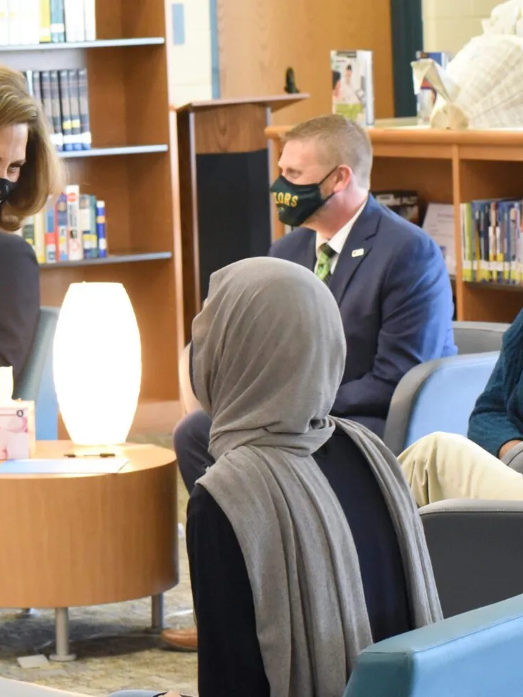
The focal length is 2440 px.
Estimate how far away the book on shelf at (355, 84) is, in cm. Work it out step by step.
Opposite edges: (359, 50), (362, 126)
Real span: about 33.8 cm
Span in pixels = sqrt((362 - 359)^2 + (126 - 50)^2) = 76 px
Depth = focal length * real span / span in pixels = 2440 * 33.8 / 76 = 1085.2 cm
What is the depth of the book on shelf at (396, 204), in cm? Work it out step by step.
Opposite edges: (374, 197), (419, 197)
Real span: about 17.9 cm
Span in pixels = 419 - 374 = 45 px
Depth = focal length * real span / span in pixels = 2440 * 17.9 / 45 = 970.6 cm
